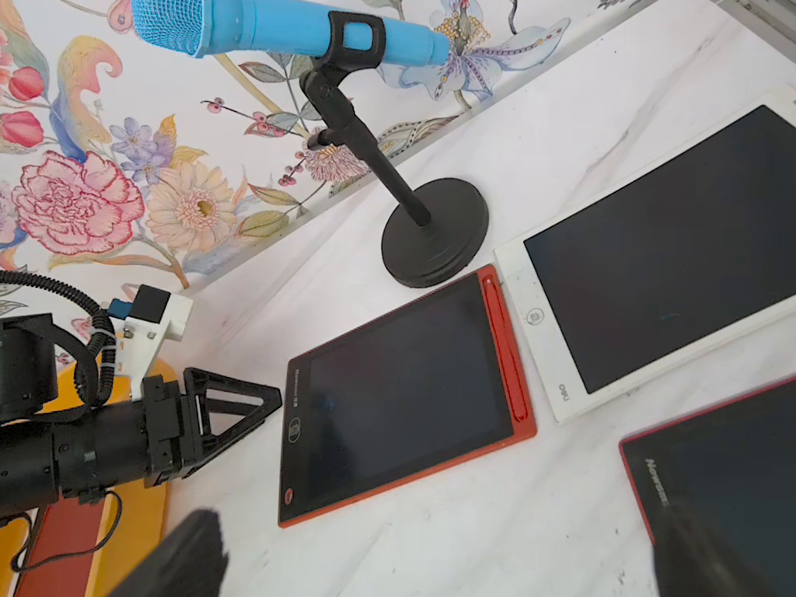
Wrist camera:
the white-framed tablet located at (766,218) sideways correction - 22.5 centimetres to the right
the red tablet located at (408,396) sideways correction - 2.0 centimetres to the left
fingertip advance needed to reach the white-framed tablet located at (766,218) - 26.5 centimetres
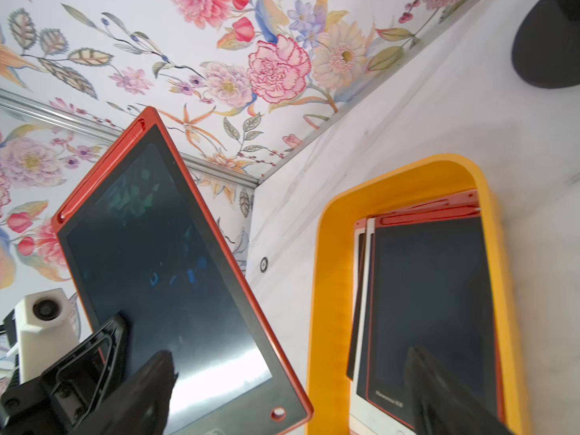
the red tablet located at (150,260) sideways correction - 9.8 centimetres to the left
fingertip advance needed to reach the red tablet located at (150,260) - 9.4 centimetres
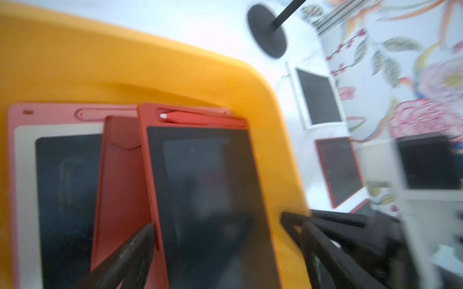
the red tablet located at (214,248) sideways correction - 1.2 centimetres to the left
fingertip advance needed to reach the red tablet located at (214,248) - 1.6 centimetres
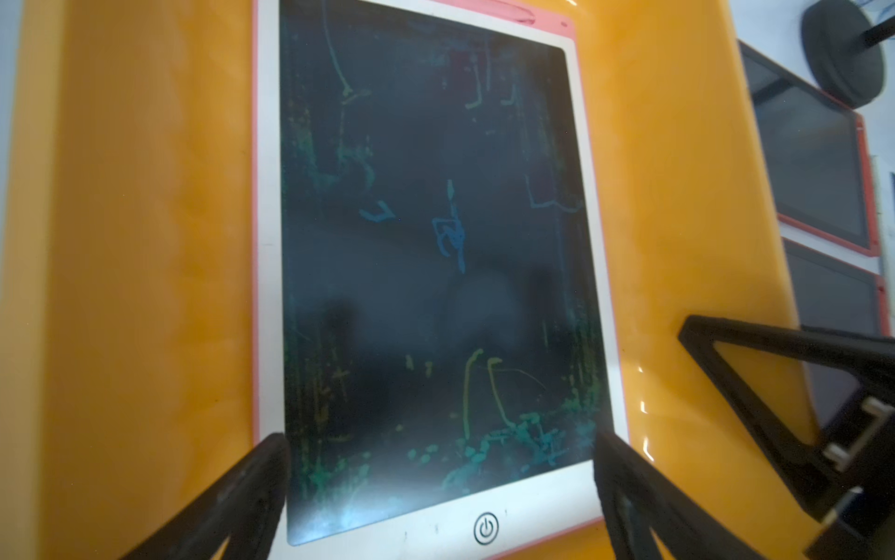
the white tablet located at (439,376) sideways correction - 0.2 centimetres to the left
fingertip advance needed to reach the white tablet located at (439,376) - 5.0 centimetres
